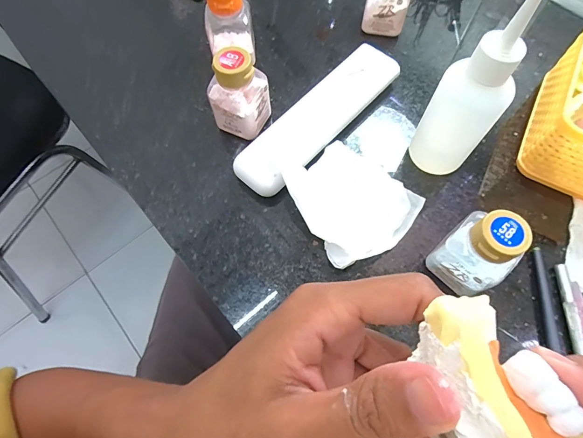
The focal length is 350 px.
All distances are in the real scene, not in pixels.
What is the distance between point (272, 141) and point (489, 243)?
180mm

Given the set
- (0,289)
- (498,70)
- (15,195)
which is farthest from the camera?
(0,289)

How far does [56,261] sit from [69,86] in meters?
0.91

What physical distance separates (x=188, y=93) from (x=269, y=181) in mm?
134

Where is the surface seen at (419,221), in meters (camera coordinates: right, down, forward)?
(0.105, 0.002, 0.288)

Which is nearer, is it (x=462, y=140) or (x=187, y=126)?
(x=462, y=140)

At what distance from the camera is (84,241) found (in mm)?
1056

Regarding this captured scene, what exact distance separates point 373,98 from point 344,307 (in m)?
0.24

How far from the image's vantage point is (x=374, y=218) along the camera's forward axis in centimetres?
28.5

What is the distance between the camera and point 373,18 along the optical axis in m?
0.35

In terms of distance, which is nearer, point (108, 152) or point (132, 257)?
point (108, 152)

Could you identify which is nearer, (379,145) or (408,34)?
(379,145)

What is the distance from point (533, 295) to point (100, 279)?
1.17 m

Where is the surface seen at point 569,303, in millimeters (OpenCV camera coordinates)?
(202, 61, 256)

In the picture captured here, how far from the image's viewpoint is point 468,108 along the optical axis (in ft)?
0.78

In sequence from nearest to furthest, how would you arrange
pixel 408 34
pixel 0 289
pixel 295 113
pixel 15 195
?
pixel 295 113 → pixel 408 34 → pixel 15 195 → pixel 0 289

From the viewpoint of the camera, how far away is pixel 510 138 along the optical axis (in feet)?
1.05

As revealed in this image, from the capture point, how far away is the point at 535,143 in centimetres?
28.4

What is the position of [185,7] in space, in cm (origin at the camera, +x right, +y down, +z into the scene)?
(-12.0, -23.9, 39.8)

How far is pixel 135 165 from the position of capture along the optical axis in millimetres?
313

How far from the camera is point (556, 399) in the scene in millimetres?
100

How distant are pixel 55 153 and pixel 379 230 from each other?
0.81 meters

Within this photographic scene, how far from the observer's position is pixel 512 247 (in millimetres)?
206
